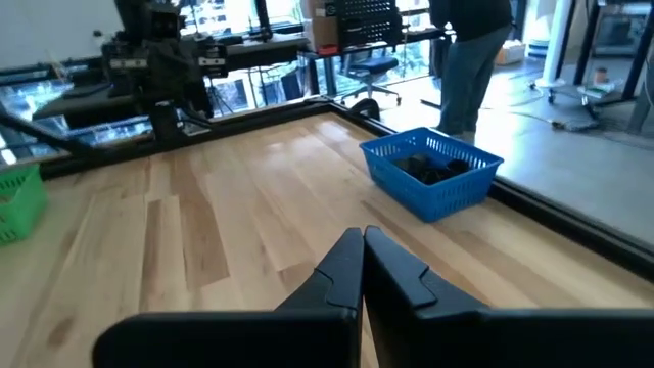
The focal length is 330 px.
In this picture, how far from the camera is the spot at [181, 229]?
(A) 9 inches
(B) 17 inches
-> (B) 17 inches
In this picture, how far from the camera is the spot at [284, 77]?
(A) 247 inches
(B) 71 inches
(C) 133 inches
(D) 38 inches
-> (C) 133 inches
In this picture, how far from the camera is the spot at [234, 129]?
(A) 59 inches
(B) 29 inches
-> (B) 29 inches
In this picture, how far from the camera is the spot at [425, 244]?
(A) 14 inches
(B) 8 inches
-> (A) 14 inches
